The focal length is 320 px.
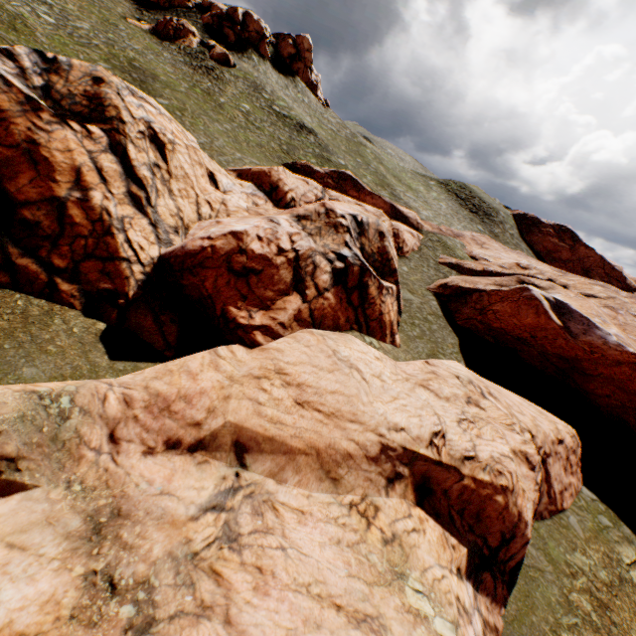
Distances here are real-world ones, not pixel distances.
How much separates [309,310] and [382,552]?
33.3 ft

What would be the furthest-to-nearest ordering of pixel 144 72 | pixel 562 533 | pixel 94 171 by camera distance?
1. pixel 144 72
2. pixel 562 533
3. pixel 94 171

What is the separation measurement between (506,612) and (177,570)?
1191 centimetres

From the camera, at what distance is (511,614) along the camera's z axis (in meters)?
11.5

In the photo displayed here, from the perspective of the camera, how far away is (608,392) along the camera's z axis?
2420 cm

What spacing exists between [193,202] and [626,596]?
29.3 meters

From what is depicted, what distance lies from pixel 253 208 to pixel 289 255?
340 inches

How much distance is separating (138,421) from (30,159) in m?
11.3

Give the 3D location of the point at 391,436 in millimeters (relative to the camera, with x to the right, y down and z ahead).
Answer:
(2808, 4566, 12227)

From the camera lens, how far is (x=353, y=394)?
43.4 ft

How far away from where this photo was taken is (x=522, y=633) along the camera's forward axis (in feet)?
36.9

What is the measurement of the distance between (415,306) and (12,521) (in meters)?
25.4

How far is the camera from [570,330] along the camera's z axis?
2345 centimetres

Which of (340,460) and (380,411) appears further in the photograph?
(380,411)

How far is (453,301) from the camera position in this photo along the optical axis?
28922mm

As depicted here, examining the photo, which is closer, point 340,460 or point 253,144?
point 340,460

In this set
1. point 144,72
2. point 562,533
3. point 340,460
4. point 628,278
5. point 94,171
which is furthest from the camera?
point 628,278

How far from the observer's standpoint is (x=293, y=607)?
22.0 feet

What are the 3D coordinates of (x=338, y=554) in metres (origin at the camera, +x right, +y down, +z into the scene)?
(0.55, 6.40, 8.62)

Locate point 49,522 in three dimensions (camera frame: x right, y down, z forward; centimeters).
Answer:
(-655, 497, 775)

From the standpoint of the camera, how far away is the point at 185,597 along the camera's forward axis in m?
6.59

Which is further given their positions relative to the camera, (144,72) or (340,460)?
(144,72)

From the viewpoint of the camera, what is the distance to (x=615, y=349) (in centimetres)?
2191
